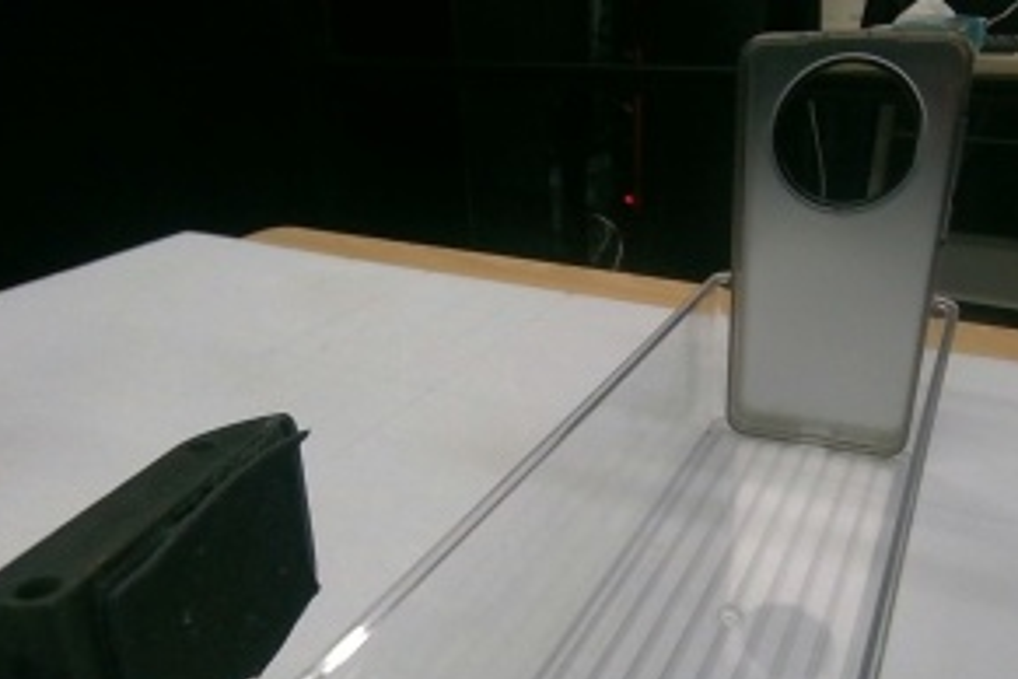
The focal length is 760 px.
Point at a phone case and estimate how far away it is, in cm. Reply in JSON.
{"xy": [848, 239], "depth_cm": 29.5}
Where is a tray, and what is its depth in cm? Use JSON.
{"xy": [666, 593], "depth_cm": 26.2}
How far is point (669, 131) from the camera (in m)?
1.96
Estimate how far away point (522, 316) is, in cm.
48.7
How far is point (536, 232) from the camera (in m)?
1.77
